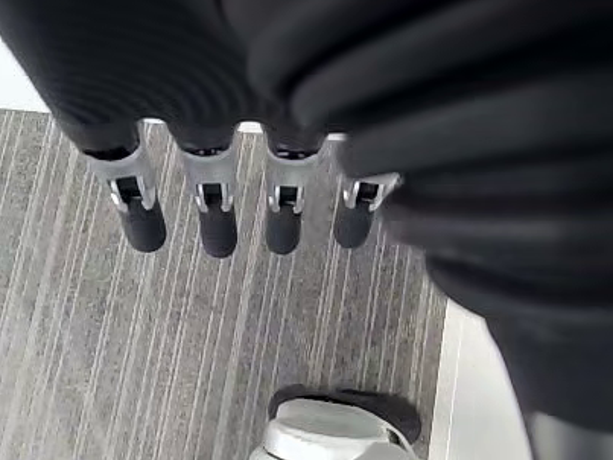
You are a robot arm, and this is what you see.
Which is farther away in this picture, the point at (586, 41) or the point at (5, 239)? The point at (5, 239).
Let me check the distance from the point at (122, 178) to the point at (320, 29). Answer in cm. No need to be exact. 9cm.
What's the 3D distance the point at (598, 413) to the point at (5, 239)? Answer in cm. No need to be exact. 79cm.
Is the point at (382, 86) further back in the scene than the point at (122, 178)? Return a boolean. False
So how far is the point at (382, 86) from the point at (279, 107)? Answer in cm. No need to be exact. 2cm.
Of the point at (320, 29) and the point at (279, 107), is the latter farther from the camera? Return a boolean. True
